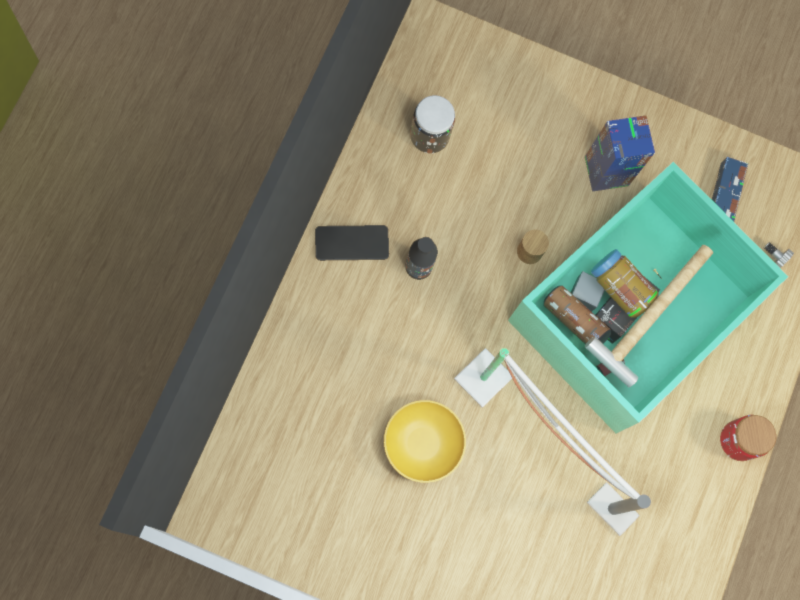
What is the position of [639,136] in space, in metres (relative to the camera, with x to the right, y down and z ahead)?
(0.445, -0.304, 2.216)

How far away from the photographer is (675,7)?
3.241 m

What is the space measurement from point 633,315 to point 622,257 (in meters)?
0.110

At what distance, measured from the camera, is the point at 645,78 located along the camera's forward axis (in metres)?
3.187

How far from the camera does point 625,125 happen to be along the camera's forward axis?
2219mm

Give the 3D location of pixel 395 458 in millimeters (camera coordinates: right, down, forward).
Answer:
(-8, 296, 2225)

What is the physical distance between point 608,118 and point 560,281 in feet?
1.191

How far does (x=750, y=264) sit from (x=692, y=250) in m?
0.148

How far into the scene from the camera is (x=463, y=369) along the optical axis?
2.278 m

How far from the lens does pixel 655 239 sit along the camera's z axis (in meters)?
2.375

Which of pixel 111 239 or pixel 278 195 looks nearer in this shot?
pixel 278 195

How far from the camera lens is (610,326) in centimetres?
225.4

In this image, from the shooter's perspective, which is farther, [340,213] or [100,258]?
[100,258]

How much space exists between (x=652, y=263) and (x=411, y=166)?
0.516 m

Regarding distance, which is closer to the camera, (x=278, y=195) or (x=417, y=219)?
(x=278, y=195)

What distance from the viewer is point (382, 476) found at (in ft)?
7.332

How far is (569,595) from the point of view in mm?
2208
